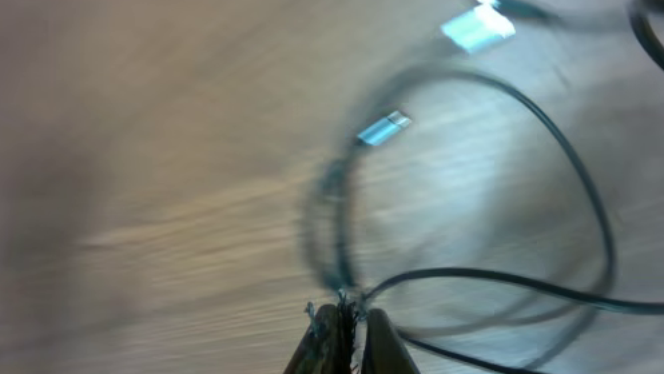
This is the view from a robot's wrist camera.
Distance from camera to the spot at (119, 150): does it exceed 21 inches? Return a boolean. -> False
Distance from camera to the spot at (572, 310): does it exceed 20 inches? Return a boolean. -> False
Distance from camera to the spot at (481, 71): does it exceed 20 inches? Return a boolean. -> False
Distance from camera to the spot at (648, 213): does it exceed 14 inches? Return a boolean. -> False
Distance from camera to the spot at (96, 30): does it exceed 29 inches? Return a boolean. -> False
Distance from camera to the spot at (299, 277): does it exceed 7 inches? Return a boolean. -> True
30 inches — is the spot at (186, 333) closer than that to the camera? Return a boolean. -> True
How far do you reckon the spot at (119, 150) is from the spot at (96, 30)? -> A straight line from the spot at (119, 150) to the spot at (96, 30) would be 4 inches long.
